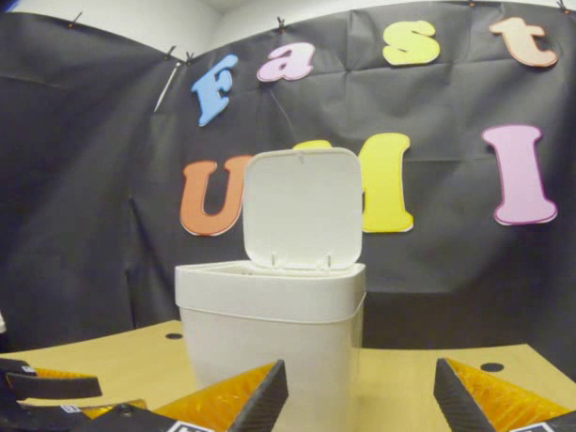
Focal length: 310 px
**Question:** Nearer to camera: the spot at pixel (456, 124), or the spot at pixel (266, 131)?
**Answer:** spot at pixel (456, 124)

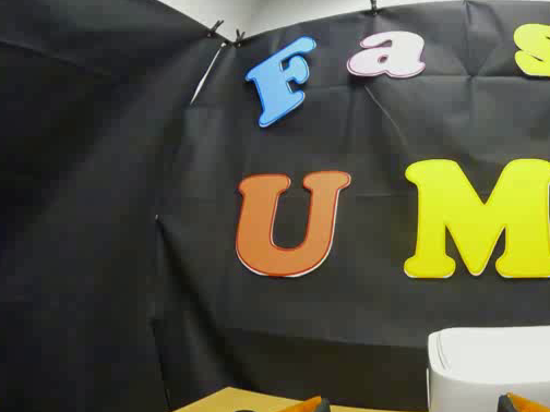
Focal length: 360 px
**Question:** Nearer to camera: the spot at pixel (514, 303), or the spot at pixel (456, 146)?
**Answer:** spot at pixel (514, 303)

